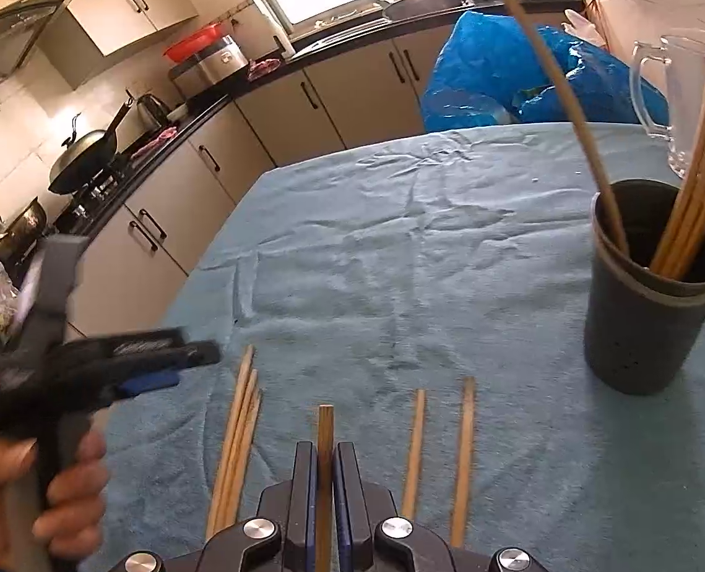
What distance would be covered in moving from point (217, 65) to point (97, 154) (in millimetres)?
625

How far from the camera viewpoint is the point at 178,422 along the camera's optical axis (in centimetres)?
29.7

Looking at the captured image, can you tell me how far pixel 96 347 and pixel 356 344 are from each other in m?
0.185

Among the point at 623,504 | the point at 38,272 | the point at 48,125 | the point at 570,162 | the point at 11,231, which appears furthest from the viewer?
the point at 48,125

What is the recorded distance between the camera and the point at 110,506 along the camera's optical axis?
0.824ft

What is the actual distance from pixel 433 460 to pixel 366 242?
0.224 meters

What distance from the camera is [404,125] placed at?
1411 mm

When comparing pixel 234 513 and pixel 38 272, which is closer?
pixel 38 272

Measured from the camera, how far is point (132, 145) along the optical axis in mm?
1522

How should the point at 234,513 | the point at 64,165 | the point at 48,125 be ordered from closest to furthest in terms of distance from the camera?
the point at 234,513, the point at 64,165, the point at 48,125

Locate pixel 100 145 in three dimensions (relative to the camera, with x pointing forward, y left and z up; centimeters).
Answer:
(104.3, 84.2, 53.7)

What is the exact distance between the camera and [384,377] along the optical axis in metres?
0.256

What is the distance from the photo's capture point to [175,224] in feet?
3.832

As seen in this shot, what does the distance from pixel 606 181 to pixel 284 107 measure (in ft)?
5.035

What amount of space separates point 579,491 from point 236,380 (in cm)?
27.2

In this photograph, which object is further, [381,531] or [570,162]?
[570,162]

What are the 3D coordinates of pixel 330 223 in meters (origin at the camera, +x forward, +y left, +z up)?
(0.421, 0.023, 0.070)

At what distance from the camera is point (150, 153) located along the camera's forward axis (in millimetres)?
1173

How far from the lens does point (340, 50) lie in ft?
4.015

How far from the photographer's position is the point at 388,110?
138.1cm

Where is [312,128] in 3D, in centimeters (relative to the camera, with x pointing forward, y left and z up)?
(151.8, 15.6, 68.0)

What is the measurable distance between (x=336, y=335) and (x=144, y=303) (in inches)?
37.50

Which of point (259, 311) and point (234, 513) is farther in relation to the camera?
point (259, 311)
